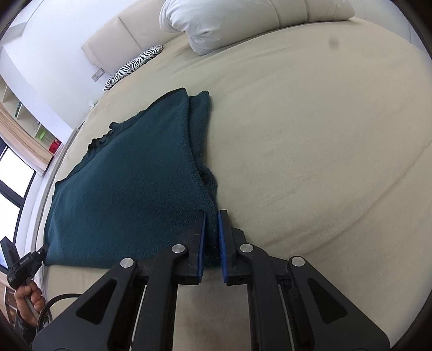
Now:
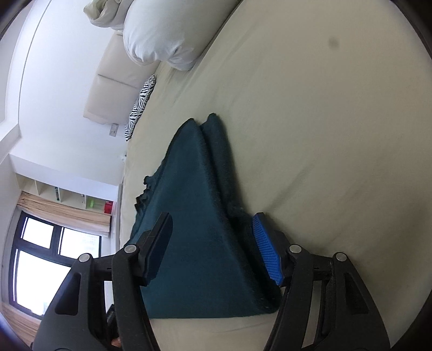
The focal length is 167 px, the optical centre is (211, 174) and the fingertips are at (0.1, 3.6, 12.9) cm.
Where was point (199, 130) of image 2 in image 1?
[187, 99]
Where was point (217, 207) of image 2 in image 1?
[187, 159]
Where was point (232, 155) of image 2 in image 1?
[209, 127]
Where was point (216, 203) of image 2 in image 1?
[188, 156]
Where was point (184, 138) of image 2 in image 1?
[169, 101]
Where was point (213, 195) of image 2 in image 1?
[186, 150]
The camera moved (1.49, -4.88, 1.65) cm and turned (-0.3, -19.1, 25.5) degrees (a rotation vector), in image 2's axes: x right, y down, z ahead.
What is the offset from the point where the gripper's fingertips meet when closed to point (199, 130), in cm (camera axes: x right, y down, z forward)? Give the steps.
Same point in image 1: (187, 99)
Lens distortion: too large to triangulate
Depth ≈ 22.9 cm
Right of the camera ≈ -1.8 cm
Down from the camera ≈ -6.2 cm
From the fingertips = (right, down, depth) - fingertips = (-1.8, -6.2, 22.9) - (0.1, 3.6, 12.9) = (-1.9, -9.8, 10.0) cm
Would the fingertips close on that exact spot? no
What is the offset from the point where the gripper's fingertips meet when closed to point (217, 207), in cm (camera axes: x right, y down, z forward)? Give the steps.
Same point in image 1: (187, 159)
Lens distortion: small
With the camera's turn undone = (187, 159) rotated by (0.3, 19.1, -25.5) degrees = (237, 158)
Shift in y = 158 - 207 = -49 px
Pixels from centre = 158 - 174 = -16 px
Depth = (focal length · move down - pixels from centre · move ahead) / shift = (167 · (-4.88) - (-16) · 1.65) / (-49) = (-814.96 - (-26.4)) / (-49) = -788.56 / (-49) = 16.1 cm
Right of the camera = (x - centre x) · depth / focal length = (217 - 211) · 16.1 / 167 = 0.6 cm
Down from the camera = (y - centre y) · depth / focal length = (207 - 174) · 16.1 / 167 = 3.2 cm
From the fingertips = (right, down, depth) - fingertips = (0.6, 3.2, 16.1) - (0.1, 3.6, 12.9) = (0.5, -0.4, 3.2) cm
Would the fingertips close on that exact spot? no
